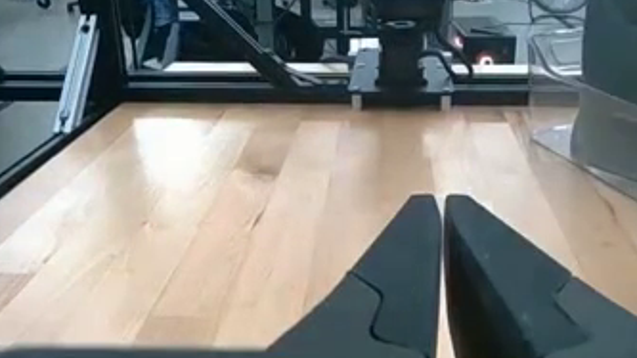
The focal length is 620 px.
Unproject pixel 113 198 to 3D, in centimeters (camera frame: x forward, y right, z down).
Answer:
(57.9, -18.0, 1.6)

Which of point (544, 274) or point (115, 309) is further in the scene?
point (115, 309)

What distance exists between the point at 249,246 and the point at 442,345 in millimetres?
186

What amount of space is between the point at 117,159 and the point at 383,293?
0.629 metres

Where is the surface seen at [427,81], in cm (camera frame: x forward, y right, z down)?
(76.5, 13.7, -12.2)

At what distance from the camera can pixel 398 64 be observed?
755mm

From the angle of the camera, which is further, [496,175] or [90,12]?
[90,12]

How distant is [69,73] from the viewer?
30.25 inches

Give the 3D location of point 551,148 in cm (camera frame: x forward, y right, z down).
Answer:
(63.5, 24.6, -3.2)

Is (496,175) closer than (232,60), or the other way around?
(496,175)

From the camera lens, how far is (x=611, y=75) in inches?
20.54

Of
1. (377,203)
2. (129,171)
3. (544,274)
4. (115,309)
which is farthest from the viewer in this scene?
(129,171)

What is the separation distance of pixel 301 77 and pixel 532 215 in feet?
1.324

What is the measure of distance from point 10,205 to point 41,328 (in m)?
0.202

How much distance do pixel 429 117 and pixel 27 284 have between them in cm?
46.2

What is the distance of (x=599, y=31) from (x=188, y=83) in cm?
52.3

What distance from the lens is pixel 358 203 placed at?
0.547 m

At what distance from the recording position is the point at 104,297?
0.440 meters

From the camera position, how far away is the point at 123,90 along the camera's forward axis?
2.732ft

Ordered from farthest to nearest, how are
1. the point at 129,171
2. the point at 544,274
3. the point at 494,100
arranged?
the point at 494,100 > the point at 129,171 > the point at 544,274

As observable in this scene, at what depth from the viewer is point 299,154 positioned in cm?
65.3

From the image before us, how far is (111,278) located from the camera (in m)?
0.461

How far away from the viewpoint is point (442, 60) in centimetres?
79.0
